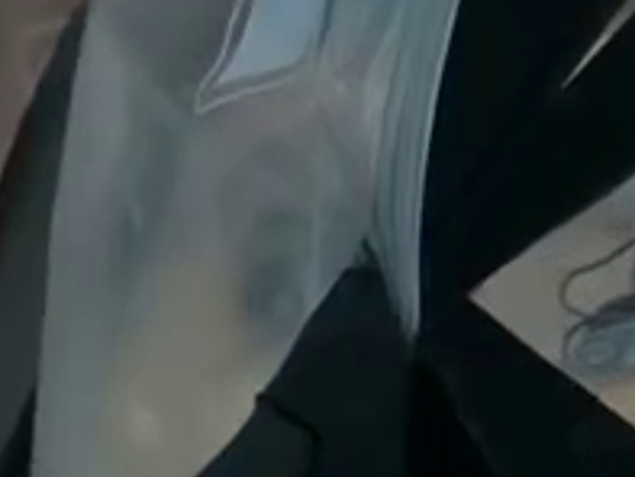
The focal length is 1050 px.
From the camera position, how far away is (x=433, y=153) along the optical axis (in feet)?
0.340

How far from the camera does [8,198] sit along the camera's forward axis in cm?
142.8

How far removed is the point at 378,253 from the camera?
0.339 ft

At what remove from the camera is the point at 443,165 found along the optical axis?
4.06 inches

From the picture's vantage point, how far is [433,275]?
0.102 meters

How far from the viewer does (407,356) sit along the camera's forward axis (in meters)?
0.086

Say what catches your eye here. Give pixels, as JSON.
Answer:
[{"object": "clear plastic bag", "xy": [304, 27]}]

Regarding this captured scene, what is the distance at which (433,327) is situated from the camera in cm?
9.2

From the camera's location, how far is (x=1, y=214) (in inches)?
55.91

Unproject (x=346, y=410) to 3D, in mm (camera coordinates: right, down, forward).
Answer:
(2, 12, 75)

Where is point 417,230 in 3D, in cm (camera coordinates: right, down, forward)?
(1.0, -0.1, 10.2)
